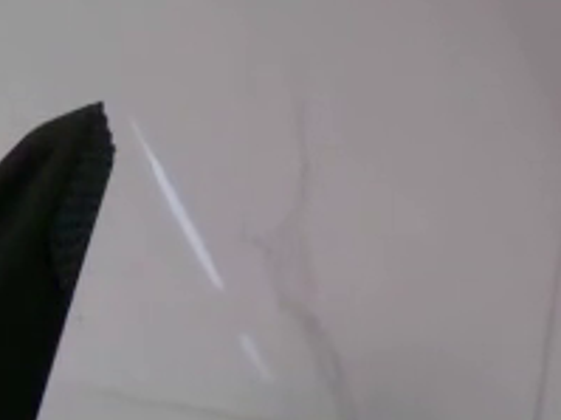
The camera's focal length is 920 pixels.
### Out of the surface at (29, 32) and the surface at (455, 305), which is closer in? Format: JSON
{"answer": "surface at (455, 305)"}

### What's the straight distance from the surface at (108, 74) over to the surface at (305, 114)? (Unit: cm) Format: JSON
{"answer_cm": 24.2}

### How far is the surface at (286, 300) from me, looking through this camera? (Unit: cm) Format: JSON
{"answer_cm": 84.8}

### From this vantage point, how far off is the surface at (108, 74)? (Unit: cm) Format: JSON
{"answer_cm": 104.8}

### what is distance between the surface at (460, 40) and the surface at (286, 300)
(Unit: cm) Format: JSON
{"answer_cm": 34.7}

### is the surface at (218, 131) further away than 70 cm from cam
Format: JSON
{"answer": true}

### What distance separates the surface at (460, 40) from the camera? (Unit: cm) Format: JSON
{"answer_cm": 96.7}

